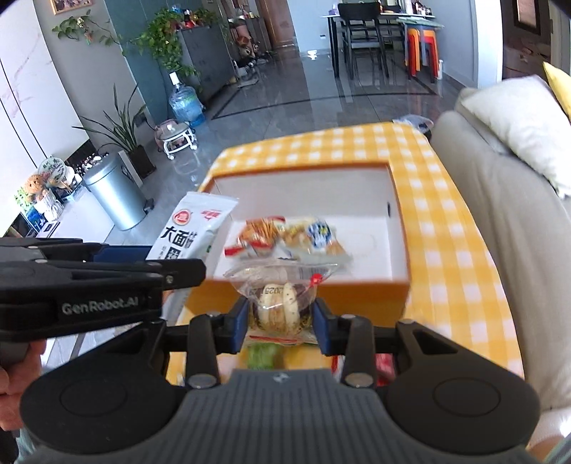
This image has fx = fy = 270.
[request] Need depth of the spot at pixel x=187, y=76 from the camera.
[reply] 217 cm, roughly.
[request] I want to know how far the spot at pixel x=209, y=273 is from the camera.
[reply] Around 39 cm.
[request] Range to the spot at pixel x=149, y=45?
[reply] 168 cm.
